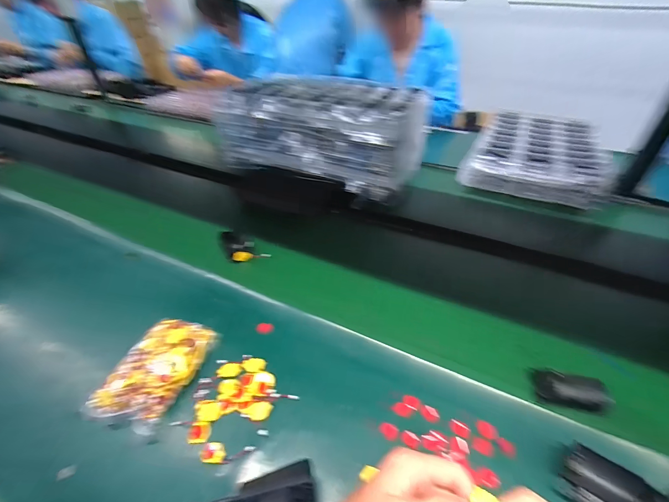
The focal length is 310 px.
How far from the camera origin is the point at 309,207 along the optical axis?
0.76 m

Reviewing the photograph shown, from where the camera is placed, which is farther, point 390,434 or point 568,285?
point 568,285

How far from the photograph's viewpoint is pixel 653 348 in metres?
0.56

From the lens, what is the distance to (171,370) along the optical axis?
0.40 m

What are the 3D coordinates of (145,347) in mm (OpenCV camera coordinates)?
(-257, 131, 422)

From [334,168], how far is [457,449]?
581mm

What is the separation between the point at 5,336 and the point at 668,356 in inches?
49.16

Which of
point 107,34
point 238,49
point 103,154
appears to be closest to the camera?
point 103,154

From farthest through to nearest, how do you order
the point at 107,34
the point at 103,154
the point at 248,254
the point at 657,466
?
the point at 107,34
the point at 103,154
the point at 248,254
the point at 657,466

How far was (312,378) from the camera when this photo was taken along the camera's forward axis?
41.6 centimetres

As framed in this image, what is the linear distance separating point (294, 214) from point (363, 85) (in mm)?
408

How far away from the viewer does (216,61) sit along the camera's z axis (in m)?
1.43

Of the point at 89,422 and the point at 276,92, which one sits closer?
the point at 89,422

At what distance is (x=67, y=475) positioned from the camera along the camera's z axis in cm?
34.8

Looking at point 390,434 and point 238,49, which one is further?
point 238,49

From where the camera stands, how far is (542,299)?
0.68m

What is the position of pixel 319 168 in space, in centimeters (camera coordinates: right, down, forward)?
(-3.6, -19.8, 74.1)

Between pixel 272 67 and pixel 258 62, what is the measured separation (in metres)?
0.07

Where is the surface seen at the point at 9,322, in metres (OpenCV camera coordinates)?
(-0.651, 0.144, 0.620)

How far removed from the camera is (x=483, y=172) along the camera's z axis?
0.77 m

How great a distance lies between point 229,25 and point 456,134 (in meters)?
0.99

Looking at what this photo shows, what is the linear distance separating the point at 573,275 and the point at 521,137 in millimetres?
447

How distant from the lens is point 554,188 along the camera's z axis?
2.335 feet
